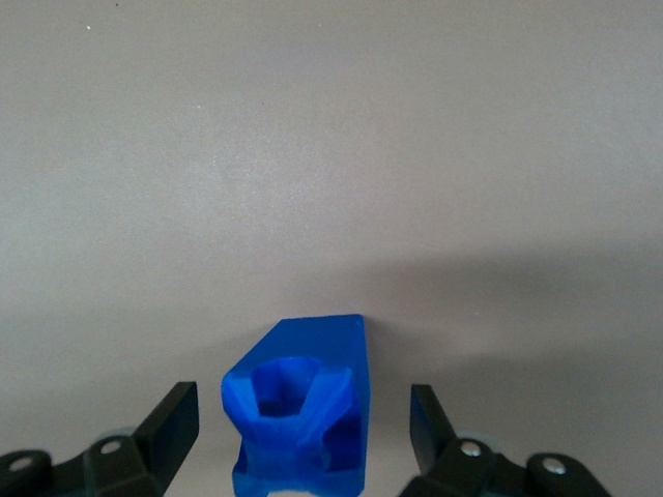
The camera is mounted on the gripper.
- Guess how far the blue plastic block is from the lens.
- 134 millimetres
